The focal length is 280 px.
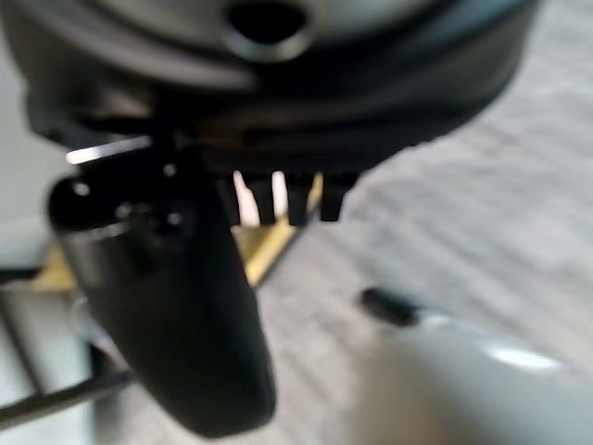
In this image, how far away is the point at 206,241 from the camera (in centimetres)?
5.5

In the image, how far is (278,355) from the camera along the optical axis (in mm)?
663

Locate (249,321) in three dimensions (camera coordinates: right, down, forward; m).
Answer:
(-0.011, 0.022, 0.067)

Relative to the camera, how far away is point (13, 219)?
0.446 m

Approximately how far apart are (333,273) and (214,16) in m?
0.611

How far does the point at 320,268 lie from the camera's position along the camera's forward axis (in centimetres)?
64.5

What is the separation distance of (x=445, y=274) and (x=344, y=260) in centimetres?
20.0

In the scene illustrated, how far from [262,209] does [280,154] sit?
0.068 meters

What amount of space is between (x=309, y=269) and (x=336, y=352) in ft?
0.623

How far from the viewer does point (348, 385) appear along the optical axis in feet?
1.904

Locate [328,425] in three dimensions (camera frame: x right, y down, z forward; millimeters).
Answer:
(68, 415, 589)

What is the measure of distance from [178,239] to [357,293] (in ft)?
1.925

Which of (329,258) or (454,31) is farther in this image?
(329,258)

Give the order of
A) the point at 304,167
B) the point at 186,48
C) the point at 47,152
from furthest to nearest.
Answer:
the point at 47,152
the point at 304,167
the point at 186,48

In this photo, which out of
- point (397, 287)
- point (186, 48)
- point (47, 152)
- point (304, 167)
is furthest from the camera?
point (397, 287)

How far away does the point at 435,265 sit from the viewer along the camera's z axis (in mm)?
547

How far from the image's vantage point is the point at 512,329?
48.1 centimetres

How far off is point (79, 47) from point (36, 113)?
0.022 meters

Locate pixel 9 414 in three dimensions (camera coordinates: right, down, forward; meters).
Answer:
(-0.333, 0.216, 0.311)

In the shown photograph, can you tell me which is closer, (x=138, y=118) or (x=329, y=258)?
(x=138, y=118)

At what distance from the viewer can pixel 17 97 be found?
1.109ft

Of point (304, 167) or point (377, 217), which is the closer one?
point (304, 167)

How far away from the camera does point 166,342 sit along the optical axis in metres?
0.055
